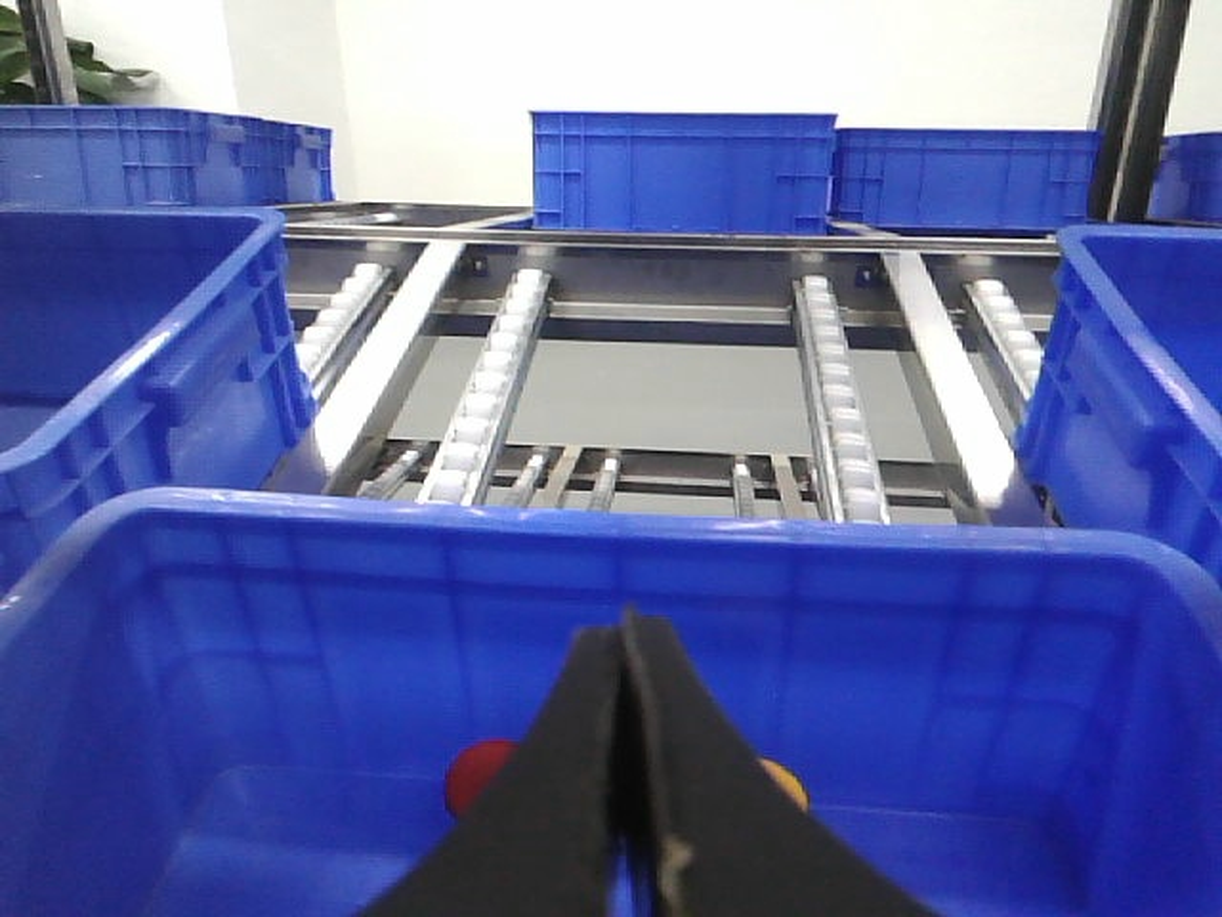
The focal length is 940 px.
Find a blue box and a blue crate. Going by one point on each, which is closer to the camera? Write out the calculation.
Blue box: at (902, 180), depth ≈ 165.8 cm
Blue crate: at (642, 172), depth ≈ 136.9 cm
Comparison: 136.9 < 165.8
Closer: blue crate
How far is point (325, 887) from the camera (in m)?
0.415
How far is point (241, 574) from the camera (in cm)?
39.7
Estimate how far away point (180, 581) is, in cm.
40.0
